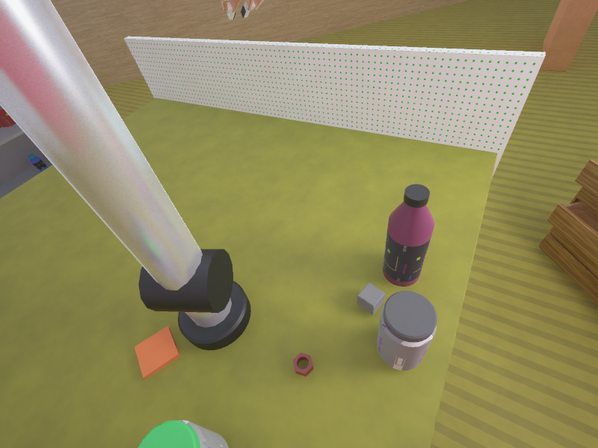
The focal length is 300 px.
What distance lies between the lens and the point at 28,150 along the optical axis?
161.3cm

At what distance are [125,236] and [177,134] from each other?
0.73m

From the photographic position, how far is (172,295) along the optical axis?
0.38 m

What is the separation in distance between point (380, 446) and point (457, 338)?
0.80 metres

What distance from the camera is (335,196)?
0.66 metres

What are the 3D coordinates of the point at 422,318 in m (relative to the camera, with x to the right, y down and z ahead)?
(0.140, 0.107, 0.341)

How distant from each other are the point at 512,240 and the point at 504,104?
85.3cm

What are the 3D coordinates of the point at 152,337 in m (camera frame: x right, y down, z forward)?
(-0.238, 0.184, 0.489)

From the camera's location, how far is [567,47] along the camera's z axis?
1963 mm

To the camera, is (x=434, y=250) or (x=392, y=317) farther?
(x=434, y=250)

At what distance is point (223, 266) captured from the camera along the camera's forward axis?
416 millimetres

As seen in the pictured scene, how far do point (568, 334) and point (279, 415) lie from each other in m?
1.08

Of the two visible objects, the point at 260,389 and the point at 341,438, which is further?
the point at 260,389

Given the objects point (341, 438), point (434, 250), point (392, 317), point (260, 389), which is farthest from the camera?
point (434, 250)

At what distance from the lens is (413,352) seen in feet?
1.16

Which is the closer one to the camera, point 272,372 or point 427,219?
point 427,219

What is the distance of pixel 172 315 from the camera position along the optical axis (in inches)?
20.45

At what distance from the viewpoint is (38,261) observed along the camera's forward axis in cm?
65.2

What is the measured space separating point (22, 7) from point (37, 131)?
7.7 cm

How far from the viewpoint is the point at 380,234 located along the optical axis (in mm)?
572

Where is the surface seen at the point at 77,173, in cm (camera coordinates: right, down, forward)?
(-17.9, -4.1, 24.4)

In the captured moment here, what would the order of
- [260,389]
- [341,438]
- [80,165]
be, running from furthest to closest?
[260,389], [341,438], [80,165]

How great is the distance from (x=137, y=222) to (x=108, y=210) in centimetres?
2.6
